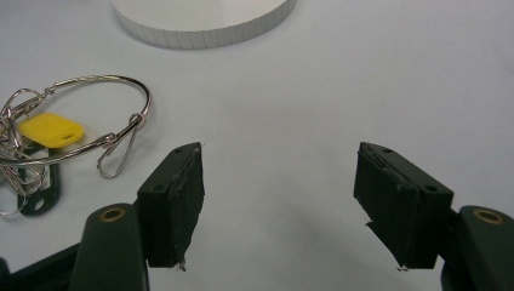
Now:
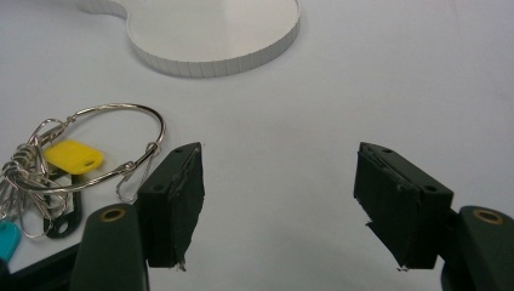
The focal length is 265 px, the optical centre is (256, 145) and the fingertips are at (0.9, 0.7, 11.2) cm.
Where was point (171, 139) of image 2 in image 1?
[158, 112]
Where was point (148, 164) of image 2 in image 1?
[132, 137]
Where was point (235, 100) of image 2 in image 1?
[227, 73]
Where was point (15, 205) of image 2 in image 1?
out of view
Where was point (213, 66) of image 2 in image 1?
[204, 36]
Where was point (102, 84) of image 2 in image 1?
[83, 54]
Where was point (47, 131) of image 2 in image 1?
[22, 103]
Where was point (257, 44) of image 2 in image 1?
[252, 12]
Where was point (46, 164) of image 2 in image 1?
[20, 137]
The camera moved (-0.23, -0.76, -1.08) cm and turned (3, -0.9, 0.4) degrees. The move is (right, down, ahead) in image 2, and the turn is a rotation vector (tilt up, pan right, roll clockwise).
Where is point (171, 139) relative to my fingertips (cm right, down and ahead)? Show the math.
Same point in image 1: (158, 112)
Lens distortion: small
Corrected for the turn = (158, 112) rotated by (-3, 0.9, -0.4) degrees = (163, 127)
Disparity in y = 127 - 139 = -12 px
Pixels from centre = 127 - 145 = -18 px
Depth = (focal length * move down - pixels from centre * move ahead) / disparity = (265 * (-0.76) - (-18) * (-1.08)) / (-12) = (-201.4 - 19.44) / (-12) = -220.84 / (-12) = 18.4 cm
Right of the camera = (x - centre x) * depth / focal length = (171 - 256) * 18.4 / 265 = -5.9 cm
Down from the camera = (y - centre y) * depth / focal length = (139 - 145) * 18.4 / 265 = -0.4 cm
Offset = (right, down, depth) - fingertips = (-5.9, -0.4, 18.4) - (0.9, 0.7, 11.2) = (-6.8, -1.1, 7.2) cm
Between the fingers? no
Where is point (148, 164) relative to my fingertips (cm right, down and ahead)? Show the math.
Same point in image 1: (132, 137)
Lens distortion: small
Corrected for the turn = (132, 137) rotated by (-3, 0.9, -0.4) degrees = (137, 152)
Disparity in y = 152 - 164 = -12 px
Pixels from centre = 152 - 145 = 7 px
Depth = (focal length * move down - pixels from centre * move ahead) / disparity = (265 * (-0.76) - 7 * (-1.08)) / (-12) = (-201.4 - (-7.56)) / (-12) = -193.84 / (-12) = 16.2 cm
Right of the camera = (x - centre x) * depth / focal length = (148 - 256) * 16.2 / 265 = -6.6 cm
Down from the camera = (y - centre y) * depth / focal length = (164 - 145) * 16.2 / 265 = 1.2 cm
Offset = (right, down, depth) - fingertips = (-6.6, 1.2, 16.2) - (0.9, 0.7, 11.2) = (-7.5, 0.5, 5.0) cm
Between the fingers? no
